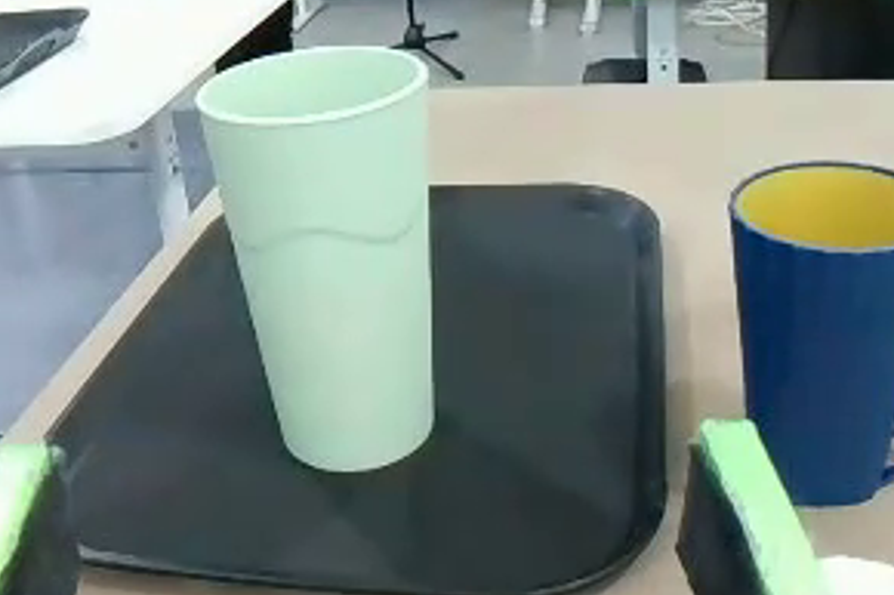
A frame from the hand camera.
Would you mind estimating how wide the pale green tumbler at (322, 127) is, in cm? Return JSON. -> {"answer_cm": 7.2}
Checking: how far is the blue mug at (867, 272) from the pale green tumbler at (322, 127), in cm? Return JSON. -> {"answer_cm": 19.1}
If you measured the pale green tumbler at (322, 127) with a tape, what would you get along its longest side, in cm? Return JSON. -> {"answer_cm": 17.1}
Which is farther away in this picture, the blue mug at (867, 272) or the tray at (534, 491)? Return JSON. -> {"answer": "tray"}
